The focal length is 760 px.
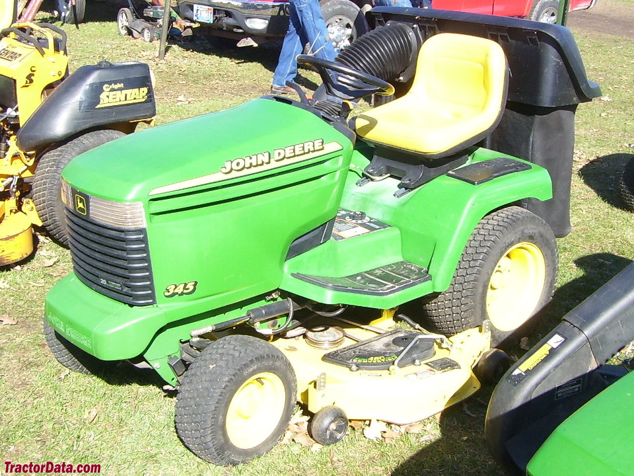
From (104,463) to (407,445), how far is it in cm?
127

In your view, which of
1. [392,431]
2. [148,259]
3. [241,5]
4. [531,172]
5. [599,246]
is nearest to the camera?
[148,259]

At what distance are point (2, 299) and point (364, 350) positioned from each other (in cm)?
219

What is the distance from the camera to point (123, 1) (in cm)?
1250

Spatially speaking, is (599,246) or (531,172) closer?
(531,172)

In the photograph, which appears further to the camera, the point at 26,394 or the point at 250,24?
the point at 250,24

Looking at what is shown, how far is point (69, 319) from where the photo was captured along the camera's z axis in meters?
2.96

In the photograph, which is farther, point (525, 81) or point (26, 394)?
point (525, 81)

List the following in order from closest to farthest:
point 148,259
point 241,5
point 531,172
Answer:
point 148,259, point 531,172, point 241,5

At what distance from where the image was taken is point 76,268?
10.3 ft

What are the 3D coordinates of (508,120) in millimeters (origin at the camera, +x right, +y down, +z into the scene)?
(1101, -675, 4359)

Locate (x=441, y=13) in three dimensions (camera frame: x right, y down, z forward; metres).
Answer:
(0.71, -1.28, 4.32)

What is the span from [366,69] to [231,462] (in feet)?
7.76

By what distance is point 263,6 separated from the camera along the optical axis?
347 inches

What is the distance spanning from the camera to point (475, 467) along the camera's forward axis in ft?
10.3

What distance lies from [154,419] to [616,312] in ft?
6.51

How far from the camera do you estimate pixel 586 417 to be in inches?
84.9

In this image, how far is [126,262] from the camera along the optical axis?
2.86m

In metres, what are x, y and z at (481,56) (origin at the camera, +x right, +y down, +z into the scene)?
(0.87, -0.96, 4.00)

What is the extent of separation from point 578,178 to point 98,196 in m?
4.63

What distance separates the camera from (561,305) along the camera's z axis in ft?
14.4

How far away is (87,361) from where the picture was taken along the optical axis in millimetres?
3566

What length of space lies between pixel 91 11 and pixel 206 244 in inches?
410
